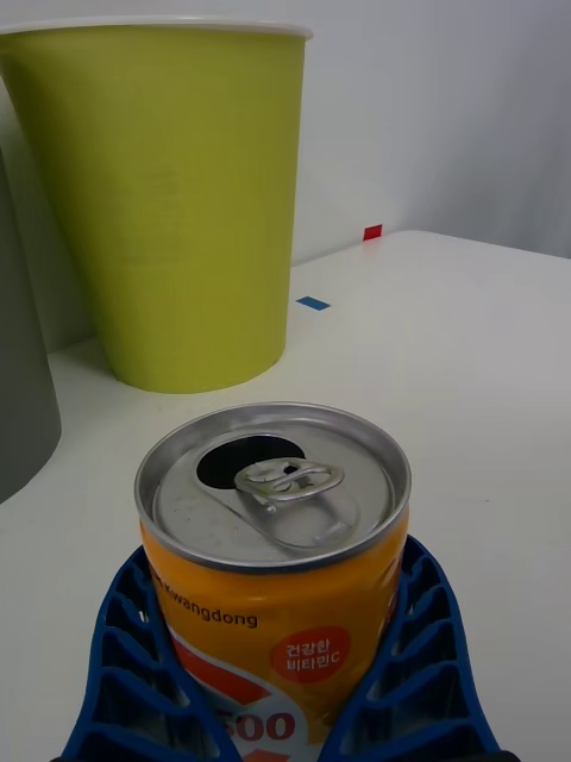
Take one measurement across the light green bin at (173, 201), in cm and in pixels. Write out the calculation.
Physical span ≈ 23.6 cm
Edges: (142, 389), (155, 23)
Span in pixels = √((155 - 142)² + (389 - 23)²) = 366 px
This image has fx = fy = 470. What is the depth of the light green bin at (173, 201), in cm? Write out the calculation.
Depth = focal length × physical span / span in pixels = 470 × 23.6 / 366 = 30.3 cm
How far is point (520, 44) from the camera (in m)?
0.715
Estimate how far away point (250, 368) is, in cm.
37.1
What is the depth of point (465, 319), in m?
0.459
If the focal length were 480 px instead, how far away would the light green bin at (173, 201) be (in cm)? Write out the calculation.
Depth = focal length × physical span / span in pixels = 480 × 23.6 / 366 = 31.0 cm
